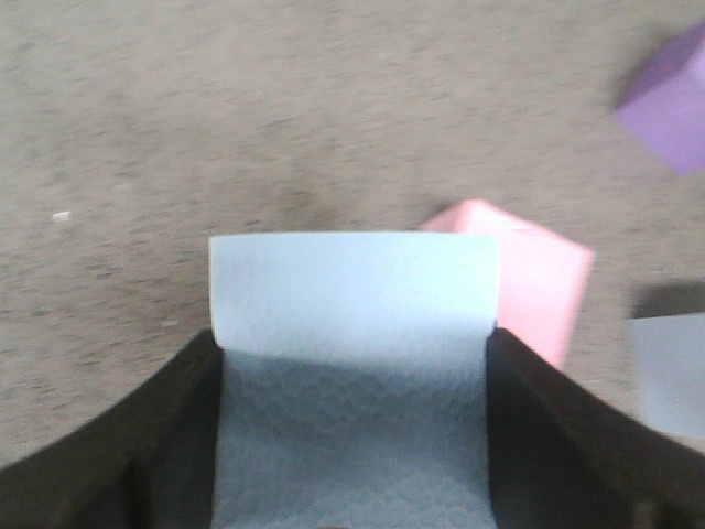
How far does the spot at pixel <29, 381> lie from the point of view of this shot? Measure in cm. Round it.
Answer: 20cm
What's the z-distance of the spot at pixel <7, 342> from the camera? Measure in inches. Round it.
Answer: 8in
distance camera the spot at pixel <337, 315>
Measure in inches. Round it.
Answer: 4in
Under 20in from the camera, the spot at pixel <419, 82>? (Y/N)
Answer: Y
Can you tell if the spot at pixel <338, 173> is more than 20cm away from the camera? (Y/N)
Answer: Y
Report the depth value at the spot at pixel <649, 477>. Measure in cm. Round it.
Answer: 6cm
